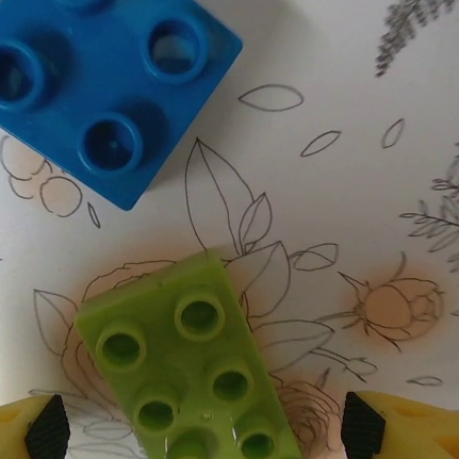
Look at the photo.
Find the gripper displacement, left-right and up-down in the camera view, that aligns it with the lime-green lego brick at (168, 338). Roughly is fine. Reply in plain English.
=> To face the lime-green lego brick at (168, 338) head-on, the hand should translate 0 in left and 1 in up.
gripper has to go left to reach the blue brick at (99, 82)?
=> yes
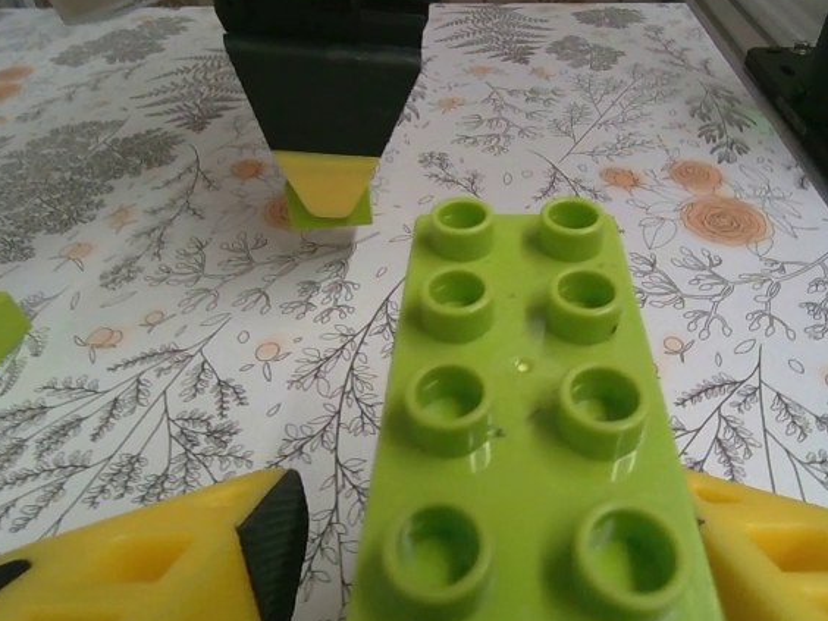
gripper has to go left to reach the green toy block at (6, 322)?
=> yes
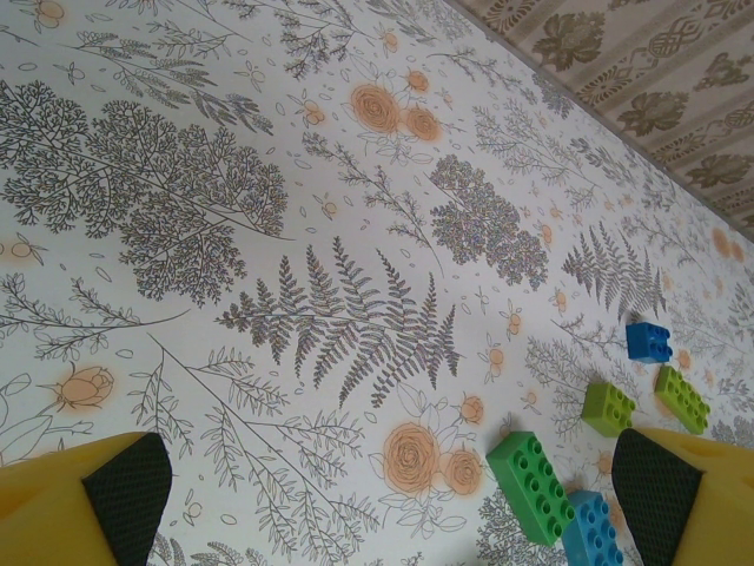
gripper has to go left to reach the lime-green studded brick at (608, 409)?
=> no
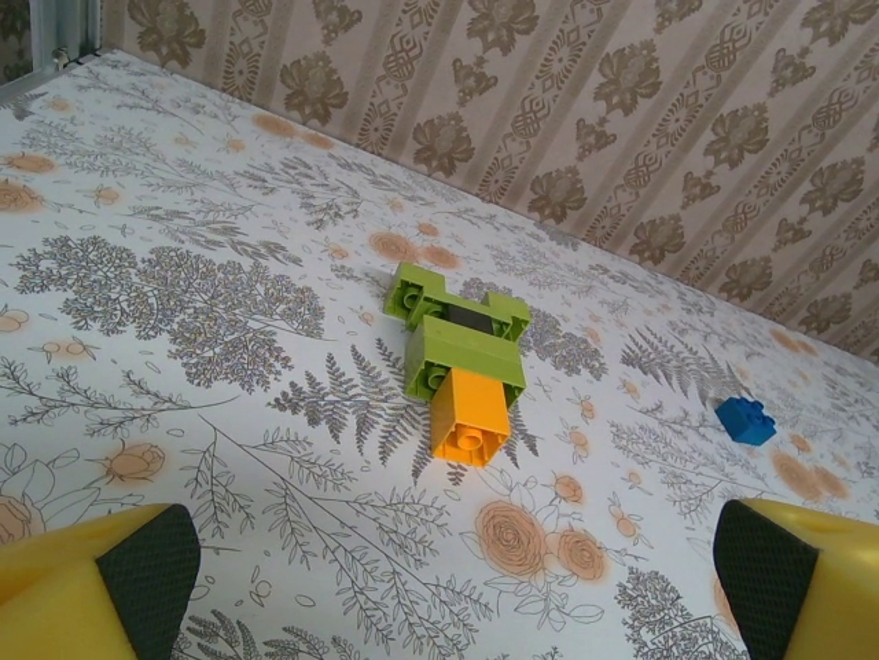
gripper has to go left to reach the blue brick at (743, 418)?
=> no
